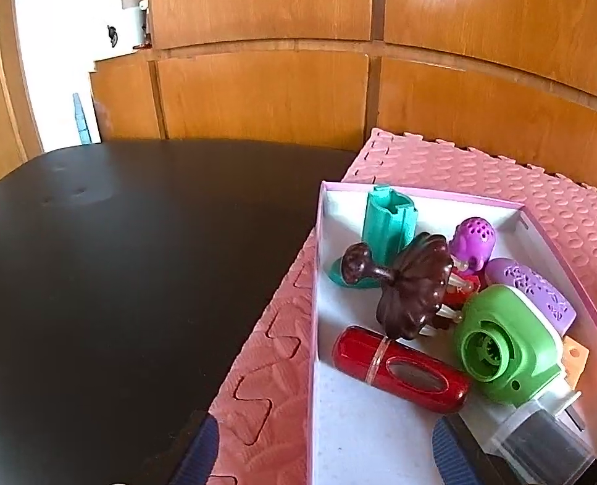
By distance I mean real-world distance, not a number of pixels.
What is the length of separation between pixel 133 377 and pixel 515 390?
0.22m

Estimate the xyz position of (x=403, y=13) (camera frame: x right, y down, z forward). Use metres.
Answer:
(0.130, -0.314, 0.430)

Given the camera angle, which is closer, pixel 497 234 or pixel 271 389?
pixel 271 389

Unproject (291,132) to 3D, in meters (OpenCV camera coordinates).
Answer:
(-0.013, -0.176, 0.590)

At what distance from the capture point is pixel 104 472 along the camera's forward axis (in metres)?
0.16

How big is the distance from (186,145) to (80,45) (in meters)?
0.50

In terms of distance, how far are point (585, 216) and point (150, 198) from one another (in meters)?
0.52

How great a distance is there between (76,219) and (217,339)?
312mm

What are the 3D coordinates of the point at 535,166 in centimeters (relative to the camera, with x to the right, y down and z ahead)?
(33.3, -12.5, 46.5)

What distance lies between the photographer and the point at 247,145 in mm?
574

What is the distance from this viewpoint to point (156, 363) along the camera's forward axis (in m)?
0.22

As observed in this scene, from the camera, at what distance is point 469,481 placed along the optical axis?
7.3 cm

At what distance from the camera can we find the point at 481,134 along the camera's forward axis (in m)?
0.48

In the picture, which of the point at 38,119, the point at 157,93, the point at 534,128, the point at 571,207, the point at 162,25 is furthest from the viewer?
the point at 38,119

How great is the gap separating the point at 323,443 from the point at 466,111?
1.557 feet

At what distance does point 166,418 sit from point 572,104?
0.57 metres

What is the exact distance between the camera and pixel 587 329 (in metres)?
0.19

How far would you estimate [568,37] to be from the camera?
351 millimetres

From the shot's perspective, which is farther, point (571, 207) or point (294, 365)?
point (571, 207)

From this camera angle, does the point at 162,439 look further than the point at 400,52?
No

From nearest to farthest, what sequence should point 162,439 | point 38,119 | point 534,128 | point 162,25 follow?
1. point 162,439
2. point 534,128
3. point 162,25
4. point 38,119

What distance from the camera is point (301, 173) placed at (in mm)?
463

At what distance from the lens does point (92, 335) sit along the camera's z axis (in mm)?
255
